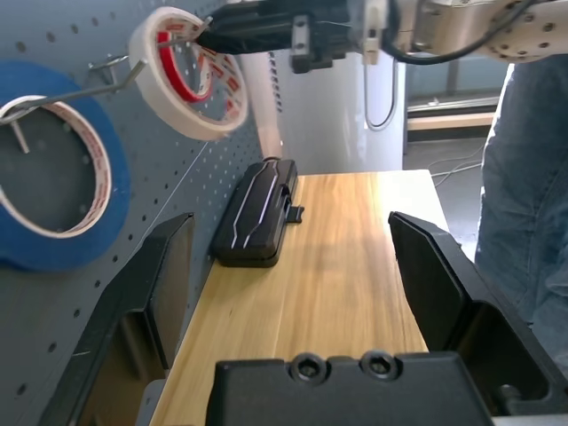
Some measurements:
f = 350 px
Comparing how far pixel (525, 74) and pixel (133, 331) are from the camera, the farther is pixel (525, 74).
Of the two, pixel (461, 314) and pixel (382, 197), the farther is pixel (382, 197).
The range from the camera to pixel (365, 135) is thirty-seven inches.
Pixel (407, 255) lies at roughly five inches from the camera.
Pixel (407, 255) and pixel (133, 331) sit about three inches from each other.
